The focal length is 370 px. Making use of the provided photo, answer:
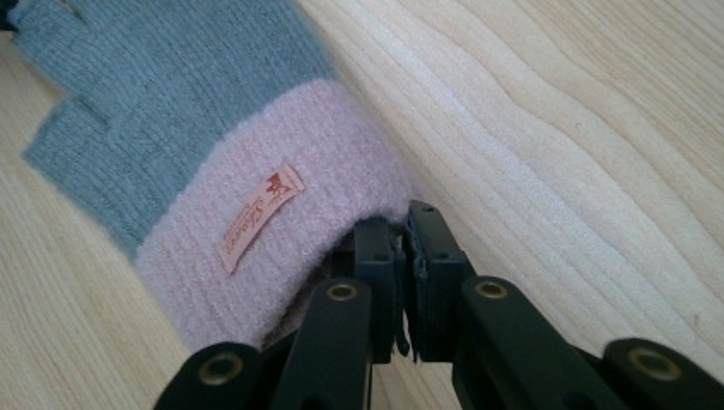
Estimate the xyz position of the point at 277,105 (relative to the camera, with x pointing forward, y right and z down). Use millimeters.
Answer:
(120, -27, -32)

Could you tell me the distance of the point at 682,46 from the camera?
0.458ft

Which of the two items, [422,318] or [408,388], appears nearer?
[422,318]

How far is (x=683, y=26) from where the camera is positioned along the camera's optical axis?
14.1cm

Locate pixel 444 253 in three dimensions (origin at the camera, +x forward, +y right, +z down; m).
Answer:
(0.077, 0.017, 0.010)

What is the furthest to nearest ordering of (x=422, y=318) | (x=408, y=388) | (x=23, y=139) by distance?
1. (x=23, y=139)
2. (x=408, y=388)
3. (x=422, y=318)

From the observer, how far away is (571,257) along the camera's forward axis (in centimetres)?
13.0

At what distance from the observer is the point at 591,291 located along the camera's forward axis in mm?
128

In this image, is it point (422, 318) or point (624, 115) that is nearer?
point (422, 318)

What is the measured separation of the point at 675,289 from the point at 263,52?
0.538ft

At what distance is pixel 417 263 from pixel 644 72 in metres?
0.128

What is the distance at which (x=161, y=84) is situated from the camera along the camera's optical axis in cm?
13.2

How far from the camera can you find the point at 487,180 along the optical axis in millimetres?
136

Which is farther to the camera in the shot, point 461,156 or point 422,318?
point 461,156

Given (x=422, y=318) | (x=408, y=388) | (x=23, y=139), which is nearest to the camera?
(x=422, y=318)

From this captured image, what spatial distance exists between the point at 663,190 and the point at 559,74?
0.056 meters

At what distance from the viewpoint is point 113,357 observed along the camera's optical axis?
134 millimetres

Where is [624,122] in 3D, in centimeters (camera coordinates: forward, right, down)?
(13.6, 9.7, -3.1)

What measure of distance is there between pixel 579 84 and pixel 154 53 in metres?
0.159

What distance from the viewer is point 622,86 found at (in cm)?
13.9

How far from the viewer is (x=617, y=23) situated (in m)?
0.143

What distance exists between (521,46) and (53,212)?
0.195 m

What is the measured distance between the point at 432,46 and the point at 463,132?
37 millimetres
